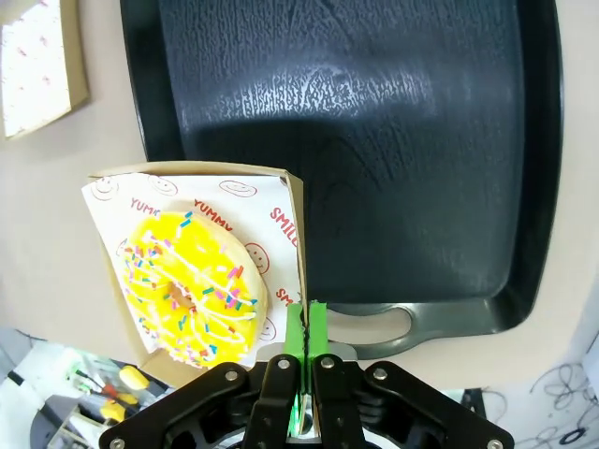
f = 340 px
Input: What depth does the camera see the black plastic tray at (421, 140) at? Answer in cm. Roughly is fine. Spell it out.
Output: Twenty-one centimetres
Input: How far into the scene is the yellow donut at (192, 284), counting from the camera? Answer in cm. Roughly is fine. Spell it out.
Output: Fifteen centimetres
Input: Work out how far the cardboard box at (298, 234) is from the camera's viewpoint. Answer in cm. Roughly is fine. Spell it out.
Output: Fourteen centimetres
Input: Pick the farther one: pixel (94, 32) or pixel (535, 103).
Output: Pixel (94, 32)
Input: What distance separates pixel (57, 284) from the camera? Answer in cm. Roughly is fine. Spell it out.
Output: Thirty-six centimetres
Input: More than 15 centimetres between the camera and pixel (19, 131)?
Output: Yes
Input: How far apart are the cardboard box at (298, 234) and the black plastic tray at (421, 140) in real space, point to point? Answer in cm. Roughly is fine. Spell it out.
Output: Twelve centimetres
